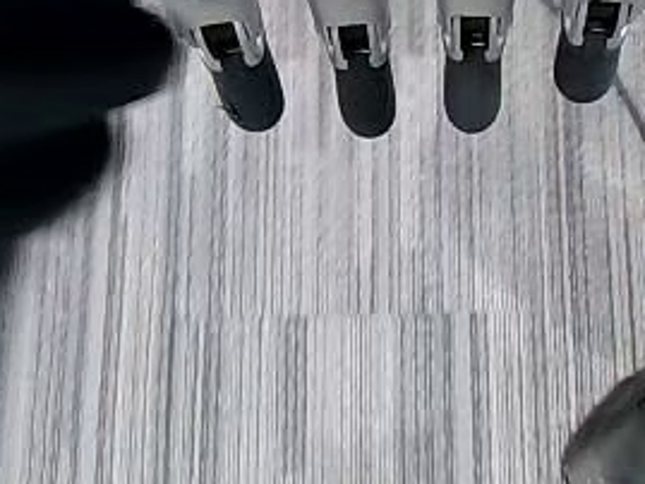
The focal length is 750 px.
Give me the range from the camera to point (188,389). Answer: About 68cm.
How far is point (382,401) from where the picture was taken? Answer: About 64cm.
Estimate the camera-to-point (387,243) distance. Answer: About 64cm.
